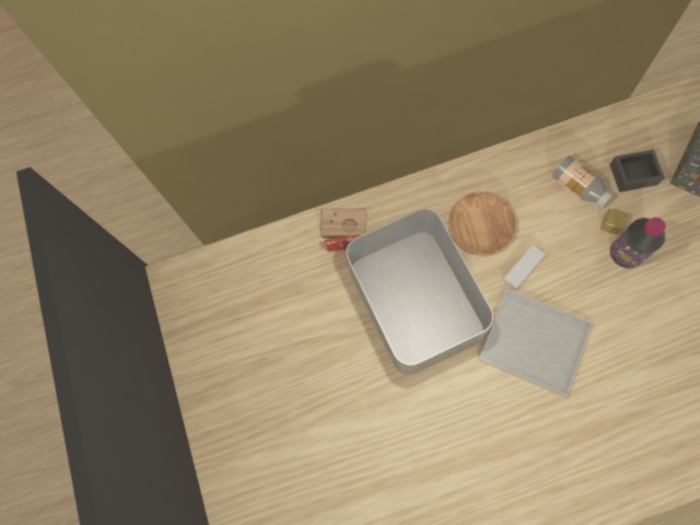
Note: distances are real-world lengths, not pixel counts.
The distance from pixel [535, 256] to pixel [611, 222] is 15.5 cm.
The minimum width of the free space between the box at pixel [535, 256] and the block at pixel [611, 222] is 12.2 cm.
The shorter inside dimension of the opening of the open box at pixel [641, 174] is 4.9 cm.
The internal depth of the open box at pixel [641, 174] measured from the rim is 2.6 cm.
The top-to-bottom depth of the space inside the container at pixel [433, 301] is 11.1 cm.
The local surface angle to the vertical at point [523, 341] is 90°.
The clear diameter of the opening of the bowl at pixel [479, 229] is 12.4 cm.
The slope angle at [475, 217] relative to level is 1°.
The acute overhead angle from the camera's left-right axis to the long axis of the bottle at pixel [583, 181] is 44°.
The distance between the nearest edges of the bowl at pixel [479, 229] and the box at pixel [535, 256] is 3.5 cm.
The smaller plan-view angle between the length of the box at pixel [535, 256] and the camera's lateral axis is 48°.
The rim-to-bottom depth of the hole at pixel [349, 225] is 1.2 cm.
